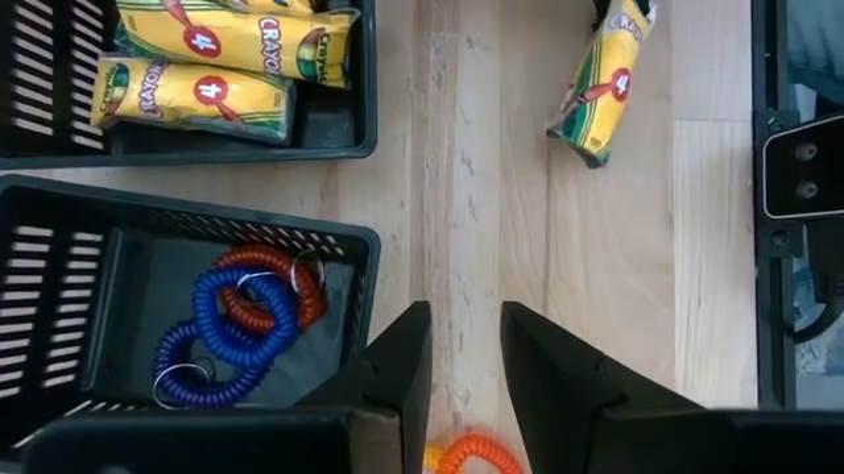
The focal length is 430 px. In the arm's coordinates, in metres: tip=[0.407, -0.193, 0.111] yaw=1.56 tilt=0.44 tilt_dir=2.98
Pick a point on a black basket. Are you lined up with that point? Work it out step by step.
Black basket: pixel (57, 32)
Spot straight below the gripper: (430, 297)
Gap right in the picture ≈ -0.172 m
Gap up in the picture ≈ 0.123 m
Picture right, in the arm's axes = (cos(yaw), sin(yaw)) = (cos(1.56), sin(1.56)) = (0.011, 1.000)
Picture up, in the arm's axes = (-sin(yaw), cos(yaw)) = (-1.000, 0.011)
Move = gap right × picture right + gap up × picture up = -0.172 × (0.011, 1.000) + 0.123 × (-1.000, 0.011) = (-0.125, -0.171) m
Target = tip + move = (0.407, -0.193) + (-0.125, -0.171) = (0.282, -0.364) m
Length of the move = √((-0.125)² + (-0.171)²) = 0.212 m
Lined up (within 0.02 m)? 0.212 ≥ 0.02, so no
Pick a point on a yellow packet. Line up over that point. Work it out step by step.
Yellow packet: pixel (182, 30)
Spot straight below the gripper: (430, 297)
Gap right in the picture ≈ -0.108 m
Gap up in the picture ≈ 0.115 m
Picture right, in the arm's axes = (cos(yaw), sin(yaw)) = (cos(1.56), sin(1.56)) = (0.011, 1.000)
Picture up, in the arm's axes = (-sin(yaw), cos(yaw)) = (-1.000, 0.011)
Move = gap right × picture right + gap up × picture up = -0.108 × (0.011, 1.000) + 0.115 × (-1.000, 0.011) = (-0.116, -0.107) m
Target = tip + move = (0.407, -0.193) + (-0.116, -0.107) = (0.291, -0.300) m
Length of the move = √((-0.116)² + (-0.107)²) = 0.158 m
Lined up to begin with (within 0.02 m)? 0.158 ≥ 0.02, so no
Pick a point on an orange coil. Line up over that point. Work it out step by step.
Orange coil: pixel (251, 256)
Spot straight below the gripper: (430, 297)
Gap right in the picture ≈ -0.088 m
Gap up in the picture ≈ 0.021 m
Picture right, in the arm's axes = (cos(yaw), sin(yaw)) = (cos(1.56), sin(1.56)) = (0.011, 1.000)
Picture up, in the arm's axes = (-sin(yaw), cos(yaw)) = (-1.000, 0.011)
Move = gap right × picture right + gap up × picture up = -0.088 × (0.011, 1.000) + 0.021 × (-1.000, 0.011) = (-0.022, -0.088) m
Target = tip + move = (0.407, -0.193) + (-0.022, -0.088) = (0.385, -0.281) m
Length of the move = √((-0.022)² + (-0.088)²) = 0.091 m
Lined up to begin with (within 0.02 m)? 0.091 ≥ 0.02, so no
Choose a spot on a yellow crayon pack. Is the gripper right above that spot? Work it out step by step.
Yellow crayon pack: pixel (584, 123)
Spot straight below the gripper: (430, 297)
Gap right in the picture ≈ 0.070 m
Gap up in the picture ≈ 0.082 m
Picture right, in the arm's axes = (cos(yaw), sin(yaw)) = (cos(1.56), sin(1.56)) = (0.011, 1.000)
Picture up, in the arm's axes = (-sin(yaw), cos(yaw)) = (-1.000, 0.011)
Move = gap right × picture right + gap up × picture up = 0.070 × (0.011, 1.000) + 0.082 × (-1.000, 0.011) = (-0.081, 0.071) m
Target = tip + move = (0.407, -0.193) + (-0.081, 0.071) = (0.326, -0.122) m
Length of the move = √((-0.081)² + 0.071²) = 0.108 m
Lined up (within 0.02 m)? 0.108 ≥ 0.02, so no
